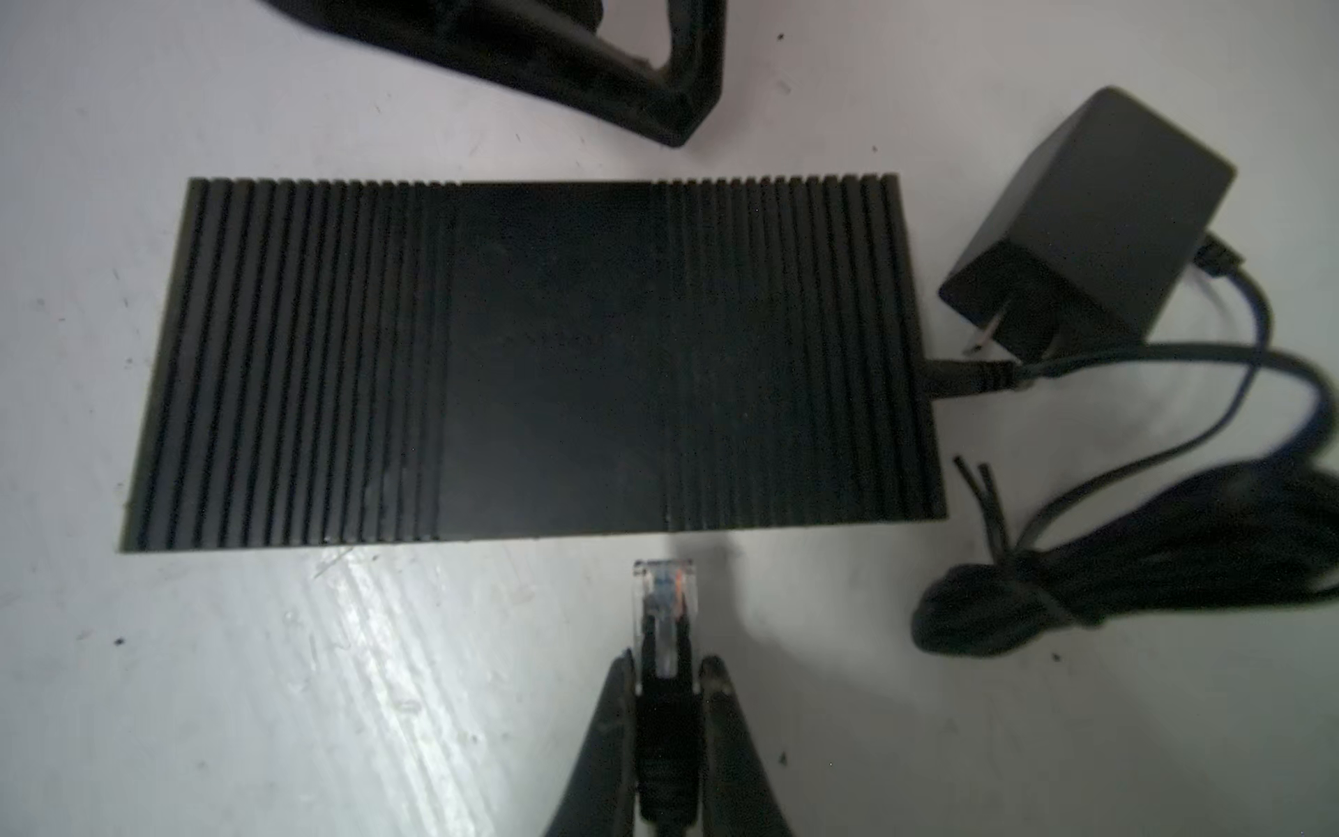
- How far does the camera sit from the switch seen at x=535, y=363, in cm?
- 11.0 cm
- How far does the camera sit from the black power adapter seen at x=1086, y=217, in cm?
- 9.9 cm
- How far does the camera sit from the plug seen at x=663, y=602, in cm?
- 8.9 cm
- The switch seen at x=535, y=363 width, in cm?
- 8.2 cm
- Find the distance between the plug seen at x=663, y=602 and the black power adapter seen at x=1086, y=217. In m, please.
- 0.115 m
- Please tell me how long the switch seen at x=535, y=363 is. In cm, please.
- 17.8 cm
